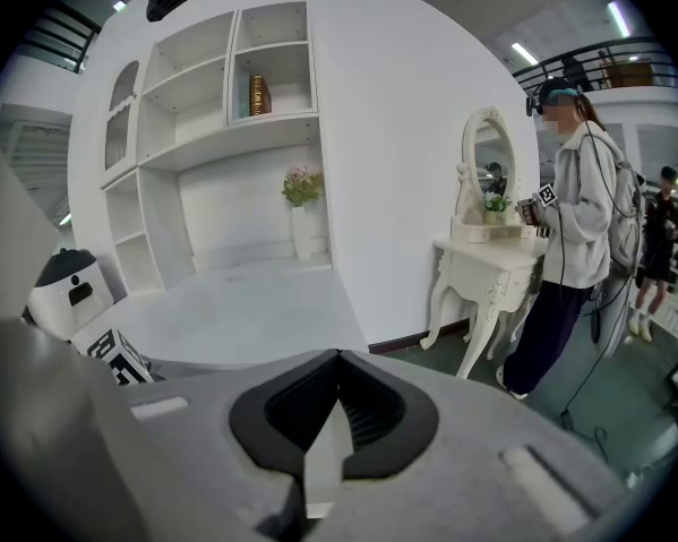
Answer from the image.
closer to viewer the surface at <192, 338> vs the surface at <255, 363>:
the surface at <255, 363>
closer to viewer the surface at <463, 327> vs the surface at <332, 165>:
the surface at <332, 165>
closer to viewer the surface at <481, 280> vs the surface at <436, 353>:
the surface at <481, 280>
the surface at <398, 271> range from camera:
37 inches
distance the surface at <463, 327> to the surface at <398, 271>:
35 inches
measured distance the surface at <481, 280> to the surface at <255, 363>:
33 inches
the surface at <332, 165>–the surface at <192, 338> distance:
31 inches
